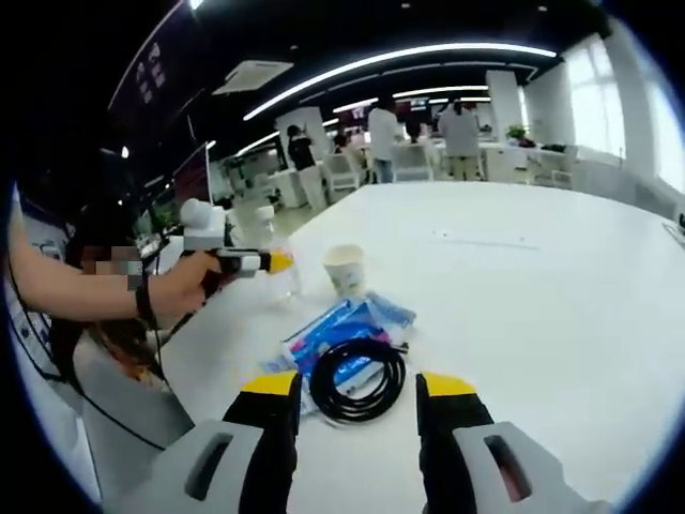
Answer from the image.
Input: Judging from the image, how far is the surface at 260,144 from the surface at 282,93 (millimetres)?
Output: 1364
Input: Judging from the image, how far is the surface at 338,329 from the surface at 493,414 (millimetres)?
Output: 229
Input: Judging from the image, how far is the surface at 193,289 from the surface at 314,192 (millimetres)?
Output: 3545
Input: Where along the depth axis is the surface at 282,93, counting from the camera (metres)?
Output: 3.406
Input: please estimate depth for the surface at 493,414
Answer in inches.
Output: 6.8
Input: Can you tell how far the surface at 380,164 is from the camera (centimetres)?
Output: 283.0
